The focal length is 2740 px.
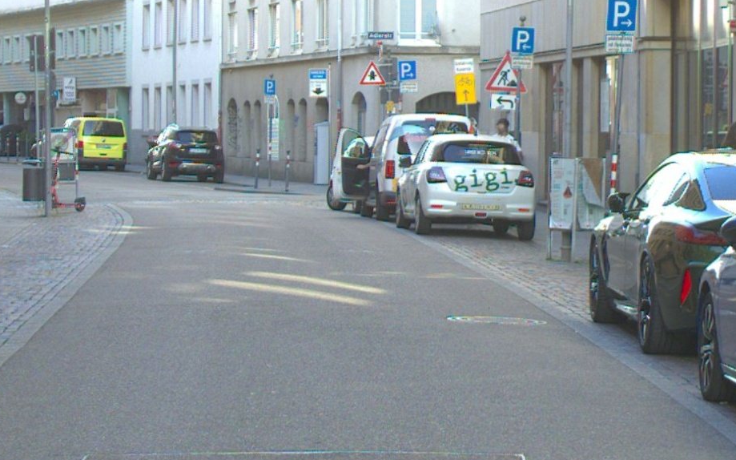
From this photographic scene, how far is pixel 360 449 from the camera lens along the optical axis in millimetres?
12814

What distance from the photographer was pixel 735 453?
1307 cm

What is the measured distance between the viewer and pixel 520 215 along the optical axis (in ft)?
131

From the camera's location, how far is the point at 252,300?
2287cm
